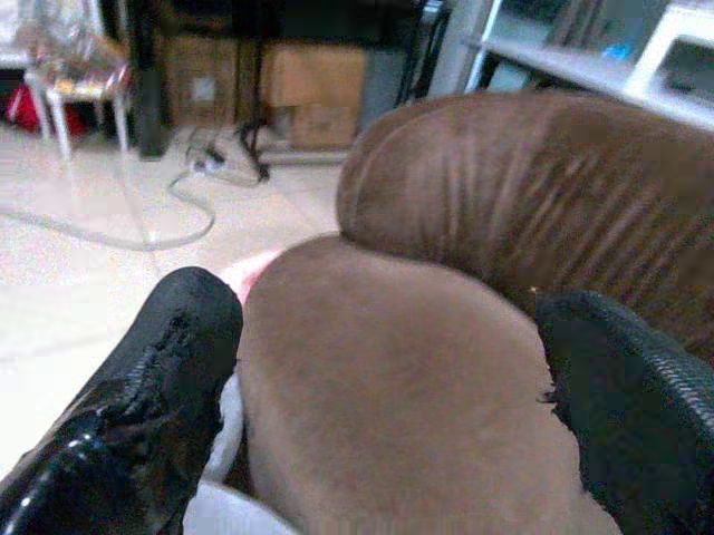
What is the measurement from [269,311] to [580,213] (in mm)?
527

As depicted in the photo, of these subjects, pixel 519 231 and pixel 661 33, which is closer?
pixel 519 231

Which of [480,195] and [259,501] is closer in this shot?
[259,501]

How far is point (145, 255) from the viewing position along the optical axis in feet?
4.46

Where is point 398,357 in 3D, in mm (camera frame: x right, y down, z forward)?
(59, 131, 628)

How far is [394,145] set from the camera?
0.82 m

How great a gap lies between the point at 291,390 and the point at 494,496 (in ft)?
0.87

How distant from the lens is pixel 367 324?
26.39 inches

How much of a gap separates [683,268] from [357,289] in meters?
0.47

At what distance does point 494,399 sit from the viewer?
1.996 ft

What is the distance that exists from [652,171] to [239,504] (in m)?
0.74

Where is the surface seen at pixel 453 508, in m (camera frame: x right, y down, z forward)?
(0.103, 0.261, 0.480)

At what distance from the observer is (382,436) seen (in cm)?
53.1

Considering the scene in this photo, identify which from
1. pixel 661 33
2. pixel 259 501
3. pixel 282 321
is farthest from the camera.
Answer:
pixel 661 33

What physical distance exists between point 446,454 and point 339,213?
50.4 cm

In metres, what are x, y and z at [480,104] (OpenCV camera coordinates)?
(0.226, -0.289, 0.826)

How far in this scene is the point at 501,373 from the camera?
2.150 ft

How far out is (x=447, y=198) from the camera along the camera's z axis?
2.753 feet

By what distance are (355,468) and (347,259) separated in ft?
1.33

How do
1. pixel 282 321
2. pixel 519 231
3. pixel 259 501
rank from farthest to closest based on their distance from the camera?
1. pixel 519 231
2. pixel 282 321
3. pixel 259 501

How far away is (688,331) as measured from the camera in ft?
1.98

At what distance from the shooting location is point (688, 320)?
0.61 m

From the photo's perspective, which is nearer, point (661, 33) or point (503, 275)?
point (503, 275)
